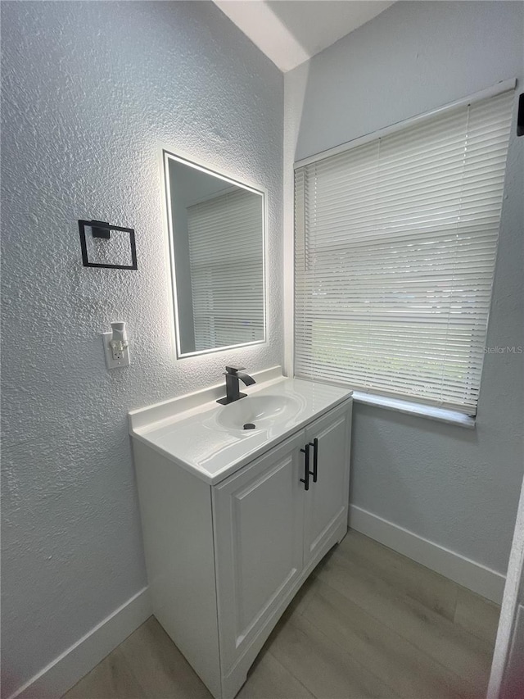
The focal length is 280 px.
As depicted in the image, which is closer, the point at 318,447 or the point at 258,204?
the point at 318,447

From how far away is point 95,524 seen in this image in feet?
3.32

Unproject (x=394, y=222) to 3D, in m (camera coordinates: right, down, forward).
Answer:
(0.61, -0.59, 1.32)

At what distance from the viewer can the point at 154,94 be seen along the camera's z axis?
1.03 m

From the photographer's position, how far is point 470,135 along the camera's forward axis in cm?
111

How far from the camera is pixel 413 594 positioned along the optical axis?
4.19ft

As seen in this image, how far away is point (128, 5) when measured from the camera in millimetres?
936

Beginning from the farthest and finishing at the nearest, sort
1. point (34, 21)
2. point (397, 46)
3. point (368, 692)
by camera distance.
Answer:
point (397, 46) > point (368, 692) > point (34, 21)

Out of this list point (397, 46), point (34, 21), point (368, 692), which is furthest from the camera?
point (397, 46)

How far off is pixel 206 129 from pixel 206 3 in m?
0.47

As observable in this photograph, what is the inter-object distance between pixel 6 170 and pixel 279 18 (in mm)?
1357

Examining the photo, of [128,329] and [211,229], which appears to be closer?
[128,329]

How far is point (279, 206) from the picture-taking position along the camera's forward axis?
1636 millimetres

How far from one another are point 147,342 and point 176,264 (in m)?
0.34

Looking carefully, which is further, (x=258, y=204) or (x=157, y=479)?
(x=258, y=204)

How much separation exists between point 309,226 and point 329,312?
1.63ft

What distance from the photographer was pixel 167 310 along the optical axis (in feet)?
3.79

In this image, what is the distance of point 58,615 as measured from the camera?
946 mm

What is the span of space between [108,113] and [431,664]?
2224 millimetres

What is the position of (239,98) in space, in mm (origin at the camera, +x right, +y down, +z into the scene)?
(-106, -1177, 1331)

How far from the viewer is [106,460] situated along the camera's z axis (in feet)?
3.36

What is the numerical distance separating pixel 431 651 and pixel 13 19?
2401 mm

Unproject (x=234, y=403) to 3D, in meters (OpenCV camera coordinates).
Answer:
(-0.13, 0.26, 1.34)
